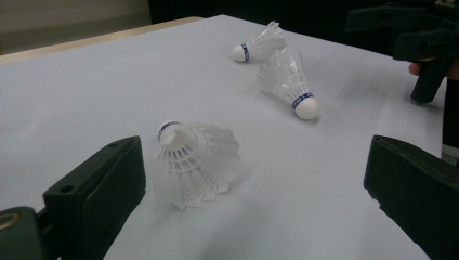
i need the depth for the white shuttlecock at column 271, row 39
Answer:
355 mm
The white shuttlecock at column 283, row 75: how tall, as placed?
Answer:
55 mm
